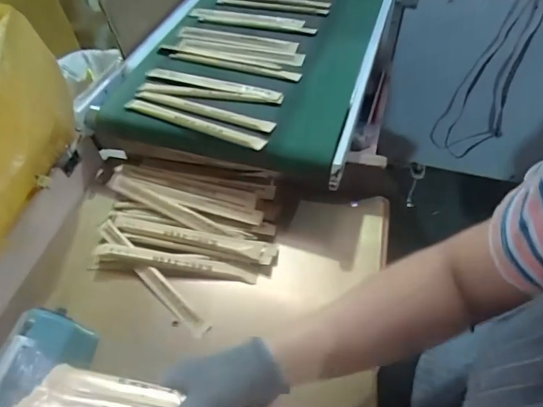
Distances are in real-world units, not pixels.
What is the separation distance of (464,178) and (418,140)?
209 mm

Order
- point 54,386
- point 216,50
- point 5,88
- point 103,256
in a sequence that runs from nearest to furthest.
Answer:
point 54,386 < point 5,88 < point 103,256 < point 216,50

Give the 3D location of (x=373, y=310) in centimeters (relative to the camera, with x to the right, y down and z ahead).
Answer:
(9.4, 9.9, 37.4)

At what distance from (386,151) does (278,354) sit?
0.840 meters

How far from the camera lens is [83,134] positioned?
624 mm

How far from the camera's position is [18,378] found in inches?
14.19

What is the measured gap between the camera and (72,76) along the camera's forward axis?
963mm

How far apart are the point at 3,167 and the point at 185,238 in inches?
9.78

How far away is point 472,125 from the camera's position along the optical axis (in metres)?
0.973

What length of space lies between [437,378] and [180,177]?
44.1cm

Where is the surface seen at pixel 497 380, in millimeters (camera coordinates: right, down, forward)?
(146, 115, 268)

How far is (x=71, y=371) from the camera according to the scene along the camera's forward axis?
355 millimetres

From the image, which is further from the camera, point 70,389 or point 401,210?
point 401,210

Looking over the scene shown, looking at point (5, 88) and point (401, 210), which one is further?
point (401, 210)

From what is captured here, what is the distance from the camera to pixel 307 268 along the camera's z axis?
558mm

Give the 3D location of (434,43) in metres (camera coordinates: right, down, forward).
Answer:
(0.354, -0.352, 0.870)

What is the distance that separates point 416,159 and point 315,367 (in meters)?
0.876

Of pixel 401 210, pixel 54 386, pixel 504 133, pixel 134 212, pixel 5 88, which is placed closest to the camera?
pixel 54 386

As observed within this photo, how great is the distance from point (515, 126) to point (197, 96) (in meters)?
0.771

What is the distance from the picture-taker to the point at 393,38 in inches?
32.87

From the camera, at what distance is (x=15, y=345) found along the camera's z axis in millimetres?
406

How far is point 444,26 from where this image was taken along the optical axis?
839mm

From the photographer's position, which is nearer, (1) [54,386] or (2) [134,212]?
(1) [54,386]
